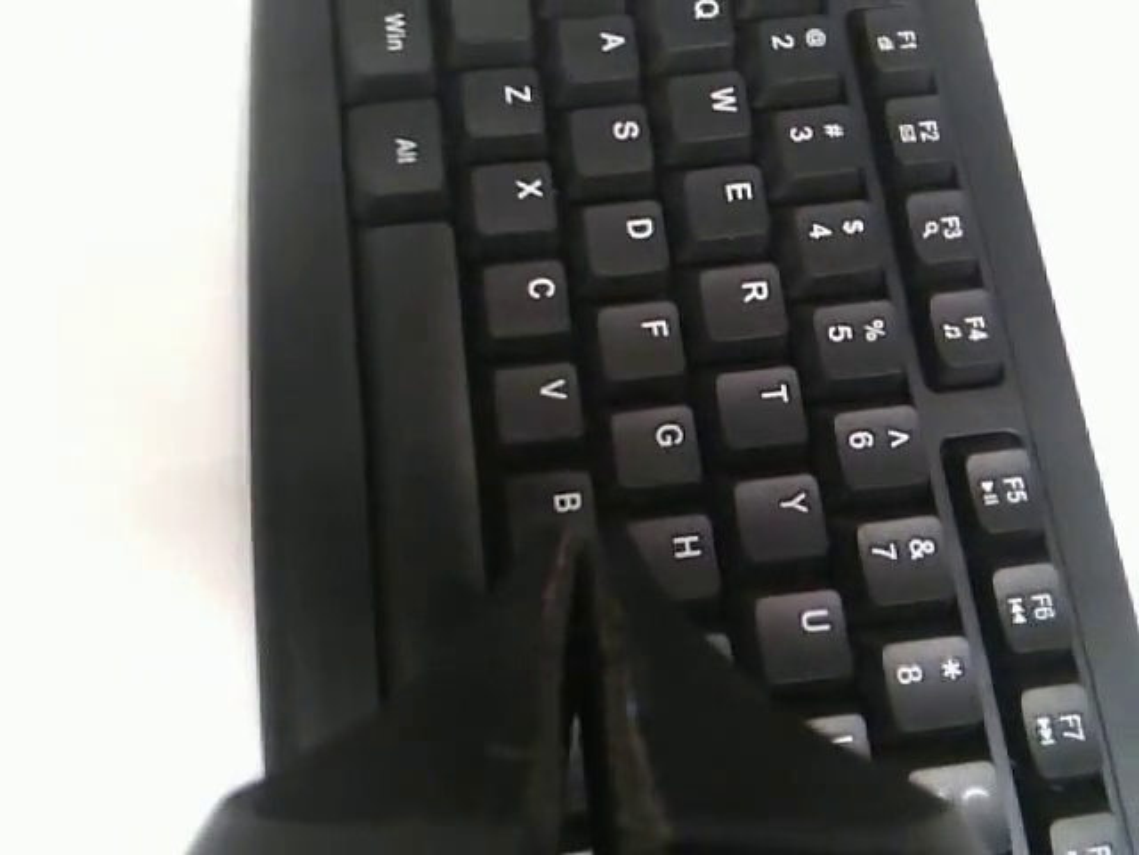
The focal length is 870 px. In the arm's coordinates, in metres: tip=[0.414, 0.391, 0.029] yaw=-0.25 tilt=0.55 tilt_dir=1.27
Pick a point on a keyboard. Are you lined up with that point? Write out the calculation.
Keyboard: at (712, 303)
Spot straight below the gripper: (571, 627)
Gap right in the image ≈ 0.023 m
Gap up in the image ≈ 0.054 m
Image right, in the arm's axes = (cos(yaw), sin(yaw)) = (cos(-0.25), sin(-0.25)) = (0.969, -0.247)
Image up, in the arm's axes = (-sin(yaw), cos(yaw)) = (0.247, 0.969)
Move = gap right × image right + gap up × image up = 0.023 × (0.969, -0.247) + 0.054 × (0.247, 0.969) = (0.036, 0.047) m
New position = tip + move = (0.414, 0.391) + (0.036, 0.047) = (0.450, 0.438) m
Distance to move = √(0.036² + 0.047²) = 0.059 m
Lined up (within 0.02 m)? 0.059 ≥ 0.02, so no
